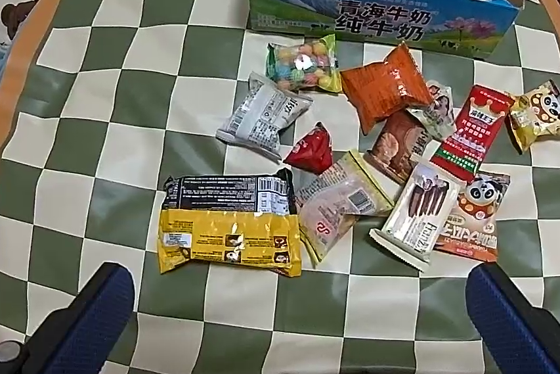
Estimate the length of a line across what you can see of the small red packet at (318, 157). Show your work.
Real size ≈ 5.2 cm
Edge pixels: (300, 139), (328, 168)
Size in pixels = √((328 - 300)² + (168 - 139)²) = 40 px
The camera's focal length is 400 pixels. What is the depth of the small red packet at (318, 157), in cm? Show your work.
Depth = focal length × real size / size in pixels = 400 × 5.2 / 40 = 52.0 cm
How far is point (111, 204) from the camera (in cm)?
47.3
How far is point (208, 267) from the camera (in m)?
0.47
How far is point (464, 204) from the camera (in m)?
0.51
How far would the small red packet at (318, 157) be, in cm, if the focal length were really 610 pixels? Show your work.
Depth = focal length × real size / size in pixels = 610 × 5.2 / 40 = 79.3 cm
